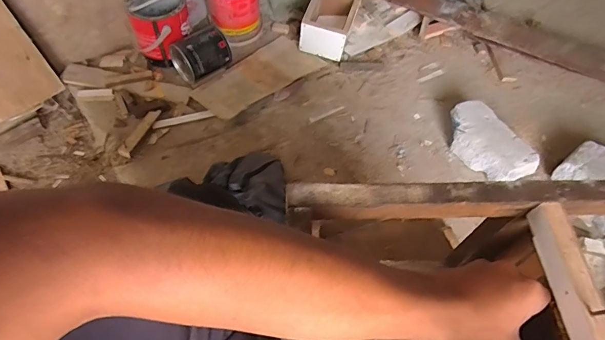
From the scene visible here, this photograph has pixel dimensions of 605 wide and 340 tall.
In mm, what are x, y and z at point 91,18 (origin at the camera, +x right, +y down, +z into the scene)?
(-553, -396, 1001)

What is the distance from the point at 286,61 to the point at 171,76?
0.32 meters

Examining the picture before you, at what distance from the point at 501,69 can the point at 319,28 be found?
1.737 ft

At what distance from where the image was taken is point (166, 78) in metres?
1.02

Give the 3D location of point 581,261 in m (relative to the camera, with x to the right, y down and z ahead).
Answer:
(0.217, 0.071, 0.316)

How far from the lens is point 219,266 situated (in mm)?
202

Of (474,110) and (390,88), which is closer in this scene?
(474,110)

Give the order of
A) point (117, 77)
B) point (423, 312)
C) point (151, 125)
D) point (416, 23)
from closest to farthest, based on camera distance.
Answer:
point (423, 312)
point (151, 125)
point (117, 77)
point (416, 23)

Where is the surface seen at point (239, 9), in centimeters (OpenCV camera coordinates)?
(-17.6, -44.3, 107.1)

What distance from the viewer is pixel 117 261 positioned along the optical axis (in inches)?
7.09

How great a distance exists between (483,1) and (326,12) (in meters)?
0.55

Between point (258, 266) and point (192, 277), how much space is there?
36 mm

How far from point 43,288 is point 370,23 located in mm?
1178

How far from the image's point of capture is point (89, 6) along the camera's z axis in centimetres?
98.2

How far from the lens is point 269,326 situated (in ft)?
0.75

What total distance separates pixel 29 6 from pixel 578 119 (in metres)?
1.39

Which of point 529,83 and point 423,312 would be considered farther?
point 529,83

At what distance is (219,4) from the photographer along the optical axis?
1.05m

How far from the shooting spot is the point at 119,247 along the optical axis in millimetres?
183

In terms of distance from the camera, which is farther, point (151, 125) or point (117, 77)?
point (117, 77)

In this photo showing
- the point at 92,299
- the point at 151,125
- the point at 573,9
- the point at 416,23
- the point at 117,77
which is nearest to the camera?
the point at 92,299

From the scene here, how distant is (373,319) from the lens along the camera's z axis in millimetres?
263

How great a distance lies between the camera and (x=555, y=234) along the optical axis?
32.8 centimetres
